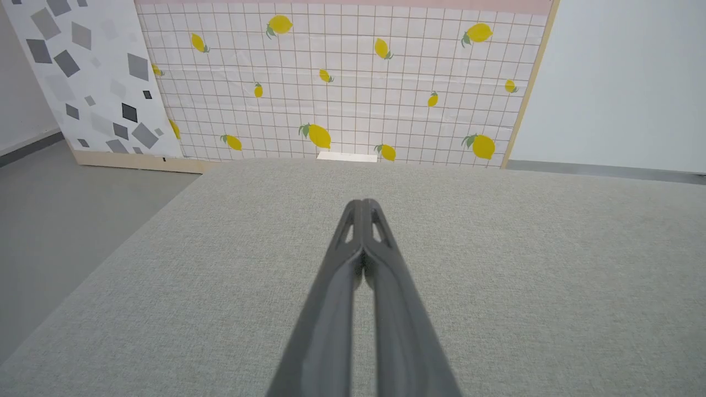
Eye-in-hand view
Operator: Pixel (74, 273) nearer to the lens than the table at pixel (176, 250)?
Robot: no
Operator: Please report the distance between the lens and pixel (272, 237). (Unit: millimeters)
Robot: 310
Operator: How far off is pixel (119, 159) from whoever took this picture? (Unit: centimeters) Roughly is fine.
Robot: 115
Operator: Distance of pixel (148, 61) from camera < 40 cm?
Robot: no
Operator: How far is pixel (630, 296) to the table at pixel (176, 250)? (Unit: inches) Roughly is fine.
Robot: 18
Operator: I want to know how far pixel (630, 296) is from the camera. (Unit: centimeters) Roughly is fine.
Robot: 24
